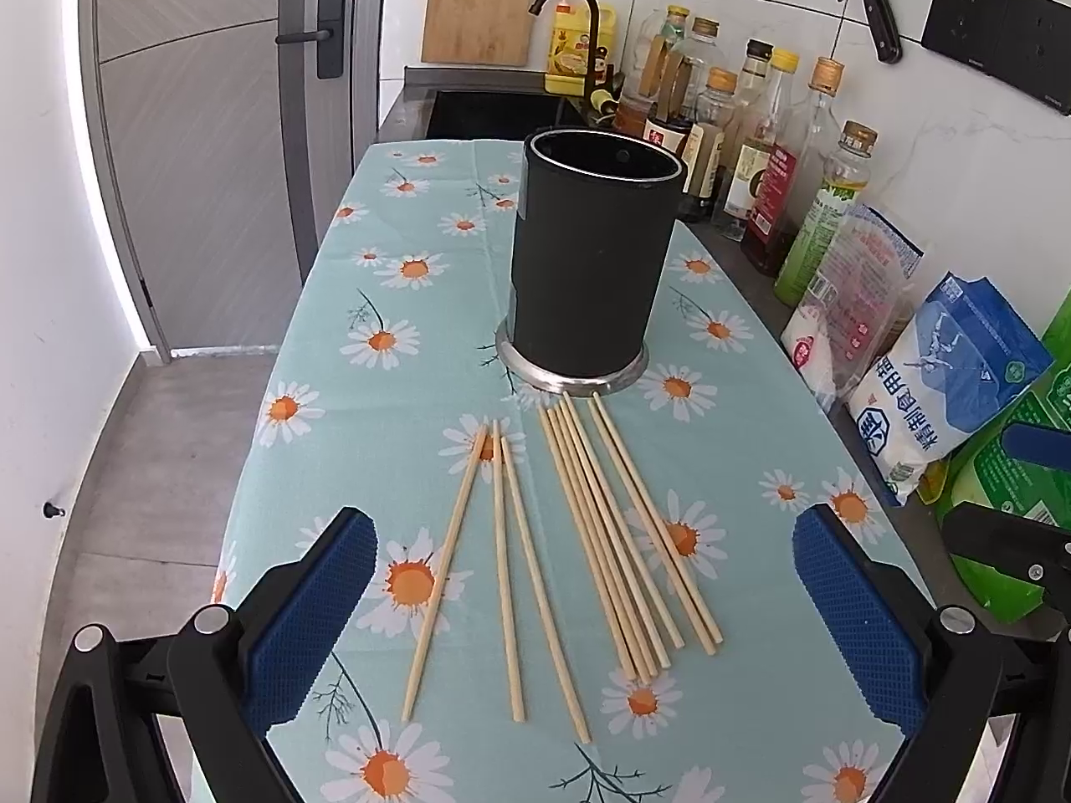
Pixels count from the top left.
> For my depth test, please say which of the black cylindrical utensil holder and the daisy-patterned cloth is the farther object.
the black cylindrical utensil holder
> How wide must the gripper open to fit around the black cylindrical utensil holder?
9.9cm
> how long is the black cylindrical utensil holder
19.5cm
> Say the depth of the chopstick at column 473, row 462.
31.3cm
